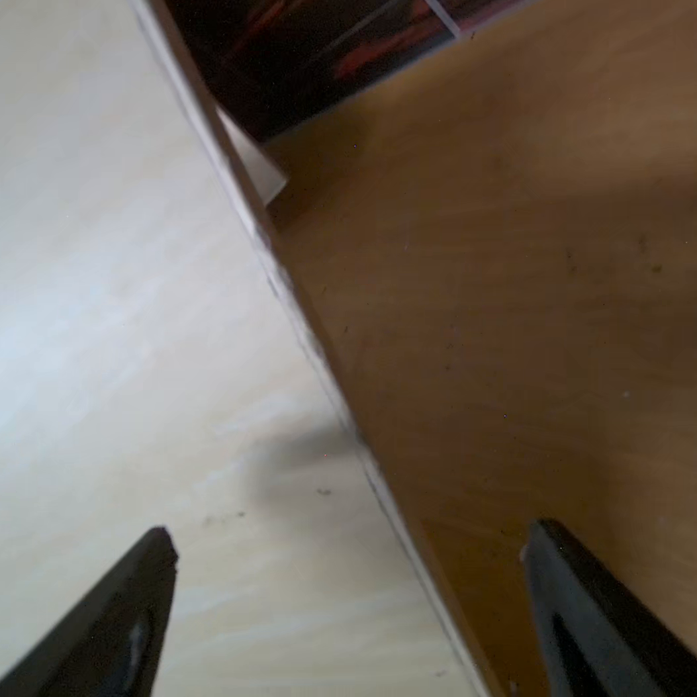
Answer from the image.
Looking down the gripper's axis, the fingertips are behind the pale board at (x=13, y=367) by 4 centimeters.
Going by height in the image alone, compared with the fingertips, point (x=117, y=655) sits lower.
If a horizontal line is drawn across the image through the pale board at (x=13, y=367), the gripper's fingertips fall below it.
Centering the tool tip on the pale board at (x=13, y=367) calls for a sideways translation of 9 centimeters to the left.
